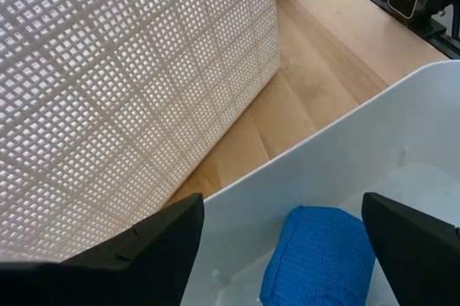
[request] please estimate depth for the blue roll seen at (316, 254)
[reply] 0.134 metres
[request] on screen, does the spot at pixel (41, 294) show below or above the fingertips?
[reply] below
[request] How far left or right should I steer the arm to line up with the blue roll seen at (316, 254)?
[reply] 0.017 metres right
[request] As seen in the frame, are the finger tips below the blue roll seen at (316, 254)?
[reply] no
